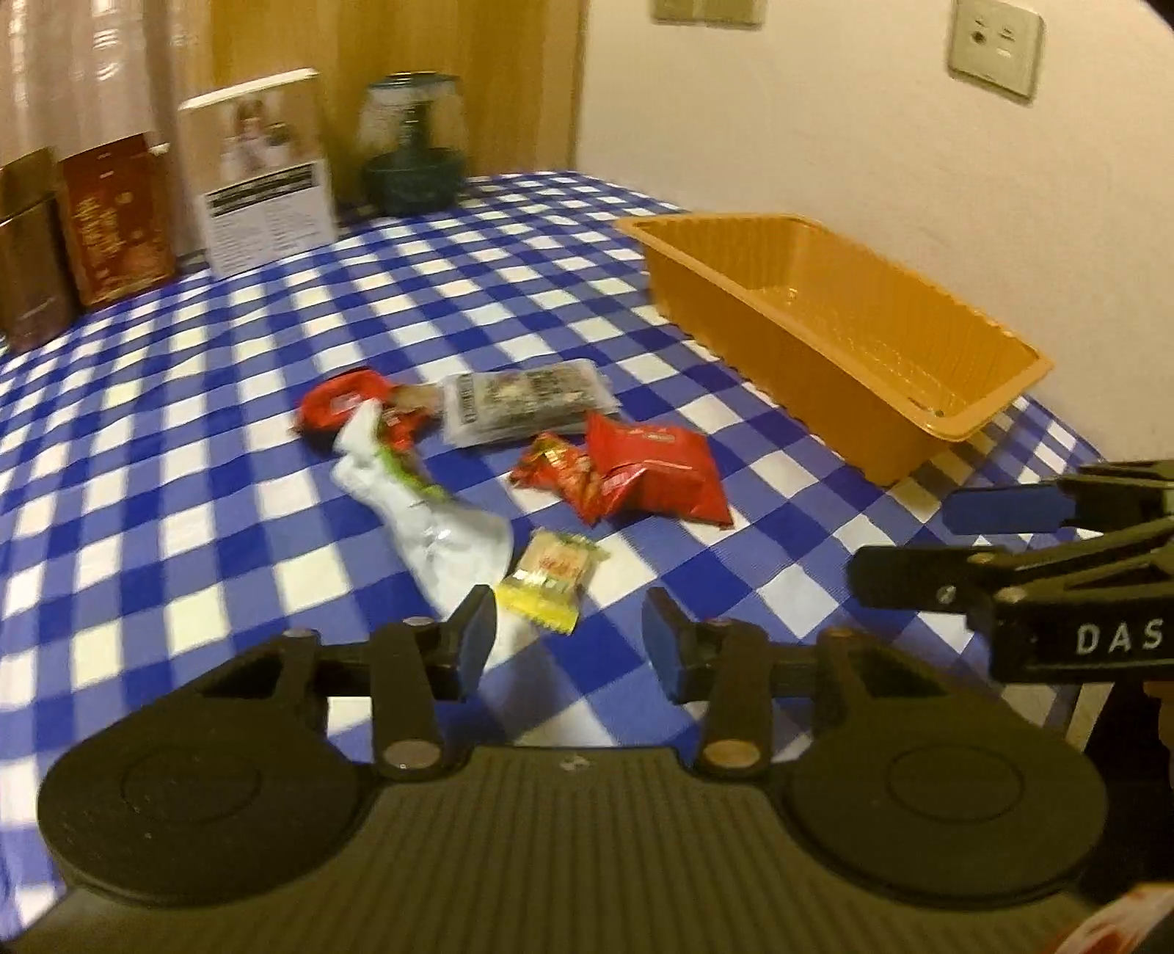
Question: Swinging the camera right or left: which one points it more at the ribbed orange plastic tray @ column 923, row 369?
Answer: right

Question: Swinging the camera left or right: which one points it more at the ribbed orange plastic tray @ column 923, row 369?
Answer: right

